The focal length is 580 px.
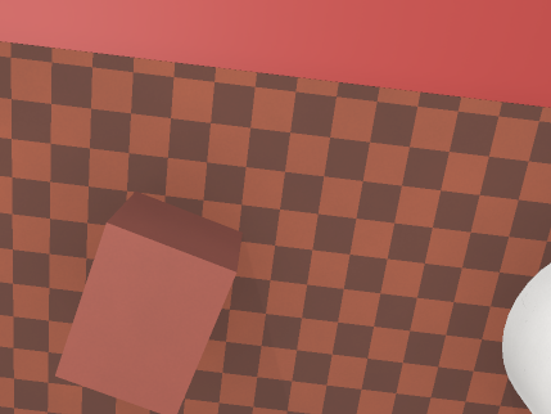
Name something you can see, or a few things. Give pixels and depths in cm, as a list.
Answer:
- block (150, 304): 16.6 cm

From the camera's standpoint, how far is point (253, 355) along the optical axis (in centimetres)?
21.3

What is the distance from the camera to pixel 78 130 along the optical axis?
0.190 m

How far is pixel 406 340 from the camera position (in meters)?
0.211

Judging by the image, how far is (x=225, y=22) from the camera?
7.23 inches

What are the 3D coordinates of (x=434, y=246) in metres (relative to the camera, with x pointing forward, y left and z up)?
(0.202, -0.055, -0.014)

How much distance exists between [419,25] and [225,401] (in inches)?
5.91

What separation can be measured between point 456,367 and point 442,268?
4.0 centimetres

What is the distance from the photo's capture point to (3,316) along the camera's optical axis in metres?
0.208

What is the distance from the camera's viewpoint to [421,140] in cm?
19.2

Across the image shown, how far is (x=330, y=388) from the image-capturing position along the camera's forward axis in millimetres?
217

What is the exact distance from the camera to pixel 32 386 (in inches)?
8.48

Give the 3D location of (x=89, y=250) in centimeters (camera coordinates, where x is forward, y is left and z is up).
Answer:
(20.1, 6.6, -1.5)
